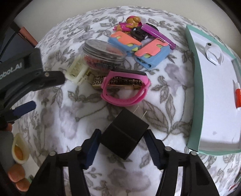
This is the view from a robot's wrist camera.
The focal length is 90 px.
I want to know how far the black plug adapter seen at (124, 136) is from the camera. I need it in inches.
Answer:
4.0
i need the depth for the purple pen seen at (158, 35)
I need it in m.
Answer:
0.133
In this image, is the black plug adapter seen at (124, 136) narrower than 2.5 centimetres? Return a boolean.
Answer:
False
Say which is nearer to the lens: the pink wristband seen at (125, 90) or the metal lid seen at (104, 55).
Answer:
metal lid
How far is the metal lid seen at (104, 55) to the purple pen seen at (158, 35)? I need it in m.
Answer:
0.125
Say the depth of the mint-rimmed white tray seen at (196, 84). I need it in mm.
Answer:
114
